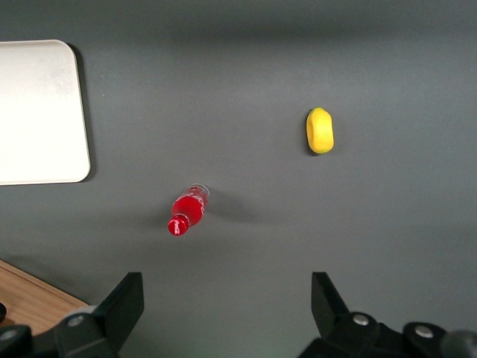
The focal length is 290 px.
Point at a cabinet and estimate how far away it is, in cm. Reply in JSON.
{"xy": [30, 305], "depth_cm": 56.1}
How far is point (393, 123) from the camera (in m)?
0.568
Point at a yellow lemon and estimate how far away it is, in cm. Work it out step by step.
Pixel: (320, 130)
Endpoints: (317, 107), (321, 153)
Span in pixels = √((321 − 317)² + (153 − 107)²) = 46 px
Real span ≈ 8.6 cm
Distance from the camera = focal length × real span ÷ span in pixels = 290 × 8.6 ÷ 46 = 54.2 cm
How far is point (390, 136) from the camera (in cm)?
57.2
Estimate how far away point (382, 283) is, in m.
0.631
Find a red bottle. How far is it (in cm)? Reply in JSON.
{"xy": [185, 211], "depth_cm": 44.0}
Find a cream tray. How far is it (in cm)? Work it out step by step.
Pixel: (36, 112)
Endpoints: (39, 40), (45, 183)
Span in pixels = √((45 − 39)² + (183 − 40)²) = 143 px
Real span ≈ 27.6 cm
Distance from the camera = focal length × real span ÷ span in pixels = 290 × 27.6 ÷ 143 = 56.0 cm
